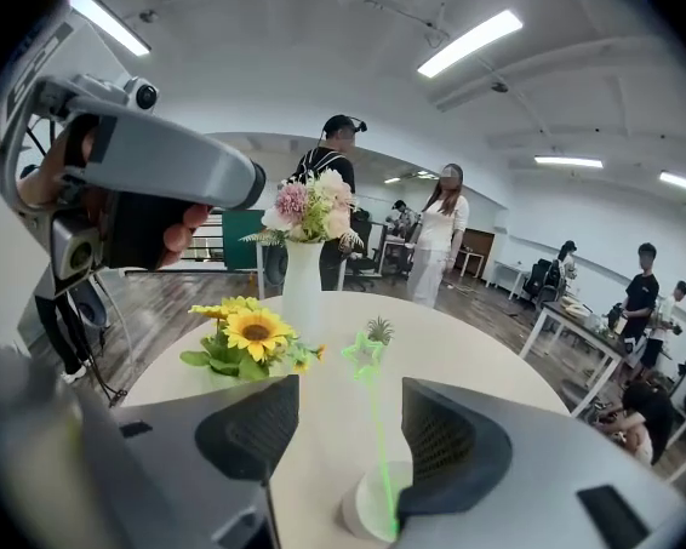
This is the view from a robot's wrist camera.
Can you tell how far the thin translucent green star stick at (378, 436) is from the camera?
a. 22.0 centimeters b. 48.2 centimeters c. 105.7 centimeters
a
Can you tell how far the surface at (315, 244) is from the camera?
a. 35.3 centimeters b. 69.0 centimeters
a
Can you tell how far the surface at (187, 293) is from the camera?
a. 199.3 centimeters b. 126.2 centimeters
a
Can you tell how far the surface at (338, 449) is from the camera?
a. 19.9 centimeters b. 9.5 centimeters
a
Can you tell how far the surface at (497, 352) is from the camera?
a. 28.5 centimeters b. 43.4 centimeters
b
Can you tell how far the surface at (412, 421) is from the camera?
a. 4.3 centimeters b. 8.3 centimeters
b
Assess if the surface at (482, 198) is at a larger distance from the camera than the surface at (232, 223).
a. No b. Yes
b
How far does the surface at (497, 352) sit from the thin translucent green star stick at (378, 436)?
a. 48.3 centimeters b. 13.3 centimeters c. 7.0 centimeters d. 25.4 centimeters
a
